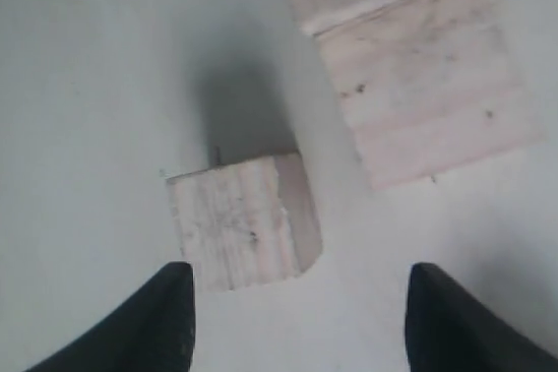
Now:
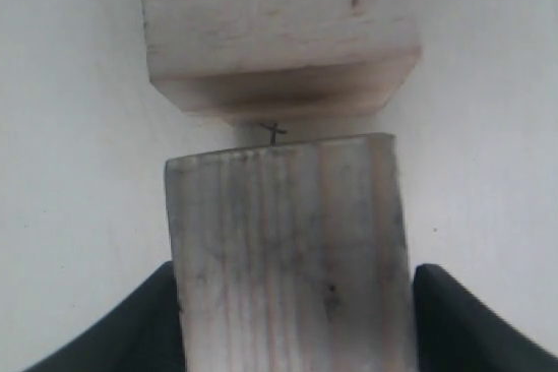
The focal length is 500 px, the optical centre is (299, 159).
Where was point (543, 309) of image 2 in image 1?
out of view
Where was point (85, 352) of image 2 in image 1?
on the gripper
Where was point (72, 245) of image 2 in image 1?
[317, 277]
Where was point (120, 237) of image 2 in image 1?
[346, 267]
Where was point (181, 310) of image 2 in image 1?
on the gripper
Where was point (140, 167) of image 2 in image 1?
[347, 218]
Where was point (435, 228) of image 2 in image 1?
out of view
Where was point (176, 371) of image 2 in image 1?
on the gripper
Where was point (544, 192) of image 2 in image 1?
out of view
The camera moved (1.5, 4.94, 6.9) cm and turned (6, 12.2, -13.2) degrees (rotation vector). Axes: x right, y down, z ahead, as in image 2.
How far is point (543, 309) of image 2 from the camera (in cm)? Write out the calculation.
Same point in image 1: out of view, so can't triangulate
Depth ~ 15.6 cm
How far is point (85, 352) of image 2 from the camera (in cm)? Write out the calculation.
Same point in image 1: it moves with the camera, so can't triangulate
Depth ~ 7.8 cm
